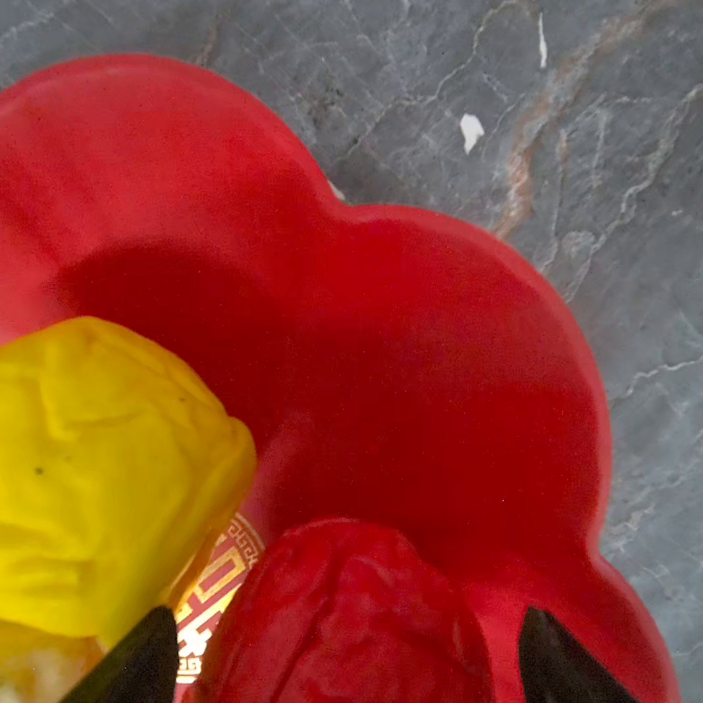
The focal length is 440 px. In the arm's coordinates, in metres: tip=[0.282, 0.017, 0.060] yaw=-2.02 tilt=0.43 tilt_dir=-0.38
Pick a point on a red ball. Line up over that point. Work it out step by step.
Red ball: at (348, 678)
Spot straight below the gripper: (346, 628)
Gap right in the picture ≈ 0.001 m
Gap up in the picture ≈ 0.000 m
Picture right, in the arm's axes = (cos(yaw), sin(yaw)) = (cos(-2.02), sin(-2.02)) = (-0.434, -0.901)
Picture up, in the arm's axes = (-sin(yaw), cos(yaw)) = (0.901, -0.434)
Move = gap right * picture right + gap up * picture up = 0.001 * (-0.434, -0.901) + 0.000 * (0.901, -0.434) = (0.000, -0.001) m
Target = tip + move = (0.282, 0.017) + (0.000, -0.001) = (0.282, 0.016) m
Length of the move = sqrt(0.000^2 + (-0.001)^2) = 0.001 m
Already lined up (within 0.02 m)? 0.001 < 0.02, so yes
